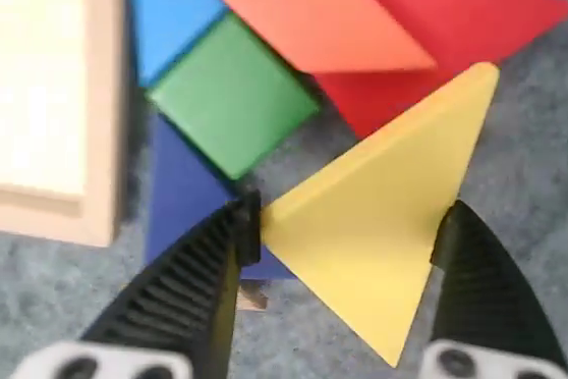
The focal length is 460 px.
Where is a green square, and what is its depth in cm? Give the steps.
Position in the image: (230, 95)
Edge pixels: (189, 52), (277, 143)
Apparent size = √((277 − 189)² + (143 − 52)²) = 127 px
Real size ≈ 3.4 cm
Distance = focal length × real size ÷ apparent size = 460 × 3.4 ÷ 127 = 12.3 cm
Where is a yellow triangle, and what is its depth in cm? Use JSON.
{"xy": [354, 229], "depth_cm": 12.0}
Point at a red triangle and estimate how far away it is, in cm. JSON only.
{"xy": [465, 20], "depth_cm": 11.7}
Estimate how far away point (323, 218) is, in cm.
11.6
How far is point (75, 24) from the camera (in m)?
0.127
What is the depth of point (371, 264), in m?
0.127
